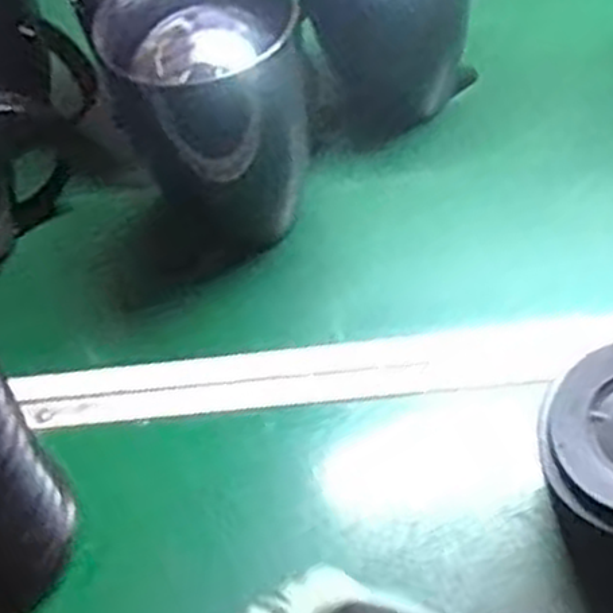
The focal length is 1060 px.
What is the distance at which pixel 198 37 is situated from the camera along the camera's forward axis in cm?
67.4

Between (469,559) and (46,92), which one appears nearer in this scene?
(469,559)

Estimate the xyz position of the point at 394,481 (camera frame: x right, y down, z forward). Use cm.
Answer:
(6.1, 12.1, 73.1)

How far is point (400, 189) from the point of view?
2.561 feet

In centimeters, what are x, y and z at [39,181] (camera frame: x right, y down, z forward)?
(-19.5, -9.3, 80.1)

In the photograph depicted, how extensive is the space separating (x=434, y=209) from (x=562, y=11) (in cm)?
23.5

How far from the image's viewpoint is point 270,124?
71.2cm

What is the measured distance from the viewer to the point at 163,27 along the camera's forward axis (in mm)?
671

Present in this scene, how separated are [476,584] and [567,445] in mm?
105

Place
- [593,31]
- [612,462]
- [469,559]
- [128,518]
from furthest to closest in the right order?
[593,31]
[128,518]
[469,559]
[612,462]

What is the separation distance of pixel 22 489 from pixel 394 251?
12.15 inches

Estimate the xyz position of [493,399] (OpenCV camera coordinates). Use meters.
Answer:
(0.126, 0.062, 0.699)

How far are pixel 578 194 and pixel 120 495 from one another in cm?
38.5

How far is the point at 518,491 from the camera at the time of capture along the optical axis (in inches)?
28.81

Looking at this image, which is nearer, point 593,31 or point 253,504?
point 253,504

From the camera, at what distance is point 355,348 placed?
0.71 meters

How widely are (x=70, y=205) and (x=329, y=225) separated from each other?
203 millimetres

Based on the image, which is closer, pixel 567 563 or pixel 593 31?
pixel 567 563

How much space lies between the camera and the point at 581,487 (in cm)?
55.7

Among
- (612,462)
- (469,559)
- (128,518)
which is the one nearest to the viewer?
(612,462)

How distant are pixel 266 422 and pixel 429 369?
11.3cm

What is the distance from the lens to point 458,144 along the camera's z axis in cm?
80.1

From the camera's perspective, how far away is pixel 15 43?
0.74 metres
